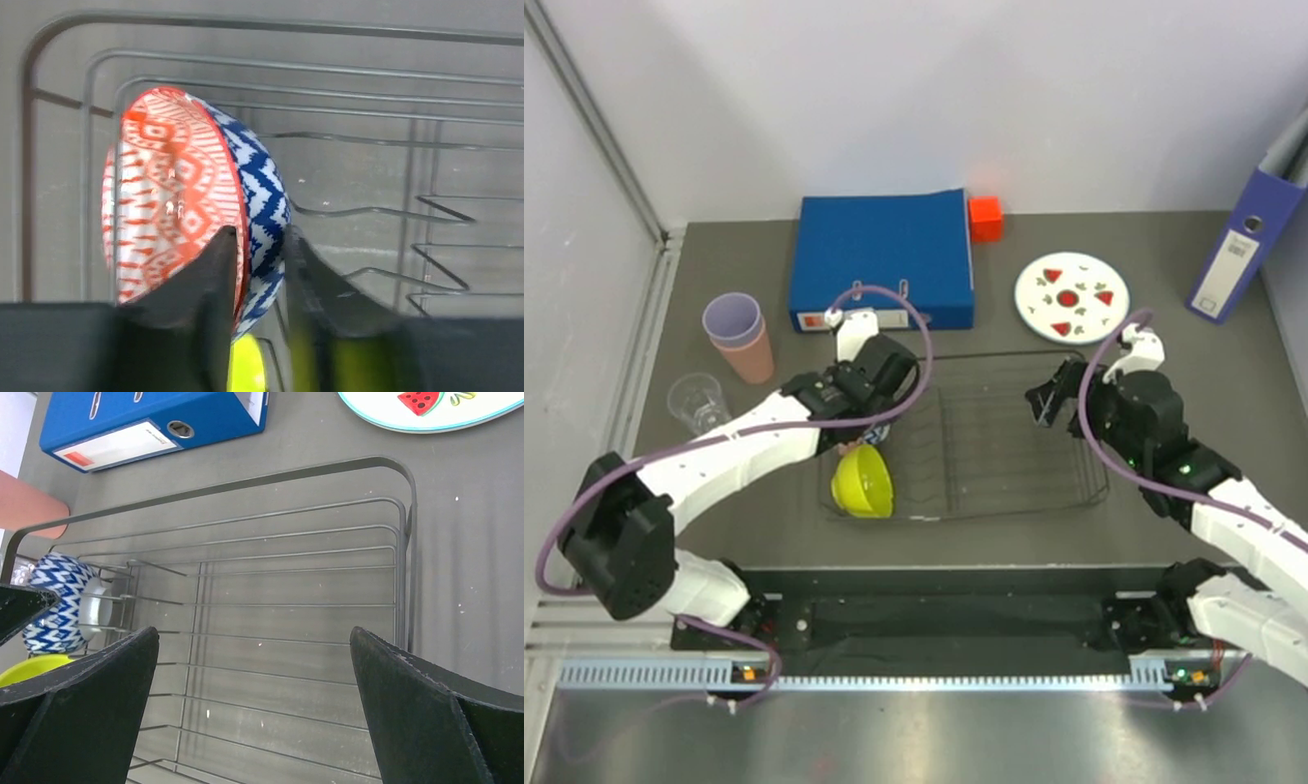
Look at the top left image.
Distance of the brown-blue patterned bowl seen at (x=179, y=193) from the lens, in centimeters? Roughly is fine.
20 cm

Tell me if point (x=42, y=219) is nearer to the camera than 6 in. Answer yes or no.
no

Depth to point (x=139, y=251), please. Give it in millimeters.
200 mm

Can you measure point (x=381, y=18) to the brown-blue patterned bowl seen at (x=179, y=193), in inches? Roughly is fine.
6 in

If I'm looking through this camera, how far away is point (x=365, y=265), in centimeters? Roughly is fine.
27 cm

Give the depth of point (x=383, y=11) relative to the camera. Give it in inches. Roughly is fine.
10 in

